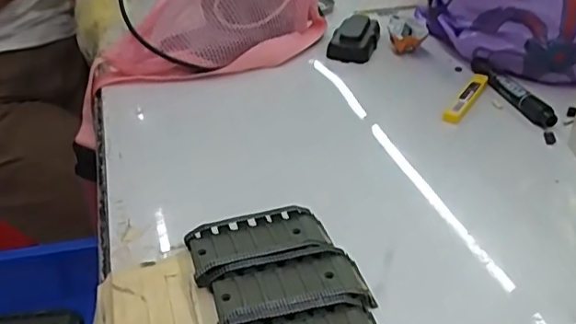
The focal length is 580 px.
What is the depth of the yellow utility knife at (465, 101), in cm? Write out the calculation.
Edge pixels: (484, 75), (446, 121)
Real span across the line of sight ~ 6.2 cm
Span in the image = sqrt((484 - 446)**2 + (121 - 75)**2) = 60 px
Distance from the camera = focal length * real span / span in the image = 580 * 6.2 / 60 = 59.9 cm
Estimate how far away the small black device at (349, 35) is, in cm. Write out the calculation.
Edge pixels: (331, 38), (379, 38)
Real span across the line of sight ~ 5.9 cm
Span in the image = 379 - 331 = 48 px
Distance from the camera = focal length * real span / span in the image = 580 * 5.9 / 48 = 71.3 cm
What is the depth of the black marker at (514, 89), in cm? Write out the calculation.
Edge pixels: (471, 63), (555, 124)
Real span across the line of sight ~ 10.8 cm
Span in the image = sqrt((555 - 471)**2 + (124 - 63)**2) = 104 px
Distance from the camera = focal length * real span / span in the image = 580 * 10.8 / 104 = 60.2 cm
